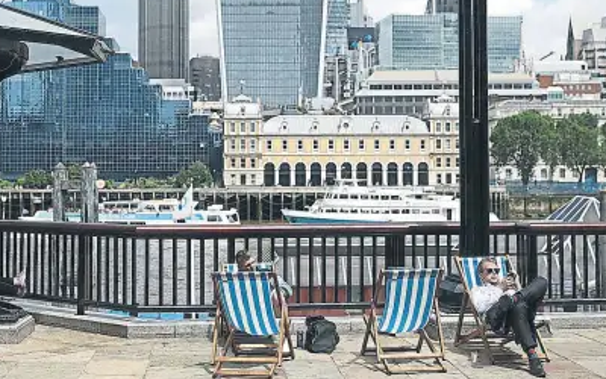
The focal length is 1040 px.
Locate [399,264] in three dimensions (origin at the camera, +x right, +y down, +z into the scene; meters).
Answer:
(0.95, 0.74, 10.40)

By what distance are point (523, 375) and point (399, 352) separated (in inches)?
50.9

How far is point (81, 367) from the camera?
8217 millimetres

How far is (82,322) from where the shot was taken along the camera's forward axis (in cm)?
1002

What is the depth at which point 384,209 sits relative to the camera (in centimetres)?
6653

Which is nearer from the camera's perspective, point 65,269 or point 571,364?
point 571,364

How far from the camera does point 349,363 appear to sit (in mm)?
8558

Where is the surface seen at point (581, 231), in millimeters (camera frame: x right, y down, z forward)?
(2791, 415, 10594)

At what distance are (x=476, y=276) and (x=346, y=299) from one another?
1635mm

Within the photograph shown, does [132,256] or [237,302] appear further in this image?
[132,256]

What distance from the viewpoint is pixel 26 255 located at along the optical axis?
437 inches

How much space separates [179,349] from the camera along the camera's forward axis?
9.13m

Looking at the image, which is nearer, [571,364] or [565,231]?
[571,364]

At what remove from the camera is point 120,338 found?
9.66 meters

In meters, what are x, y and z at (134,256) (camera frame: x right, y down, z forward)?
(-1.59, 0.63, 9.79)

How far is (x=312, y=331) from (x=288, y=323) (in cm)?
62

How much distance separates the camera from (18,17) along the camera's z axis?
942cm

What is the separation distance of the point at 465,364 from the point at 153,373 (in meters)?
2.50

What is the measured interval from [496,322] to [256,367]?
1.97m

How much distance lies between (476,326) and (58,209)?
42.8 meters

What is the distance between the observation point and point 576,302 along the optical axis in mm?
10719
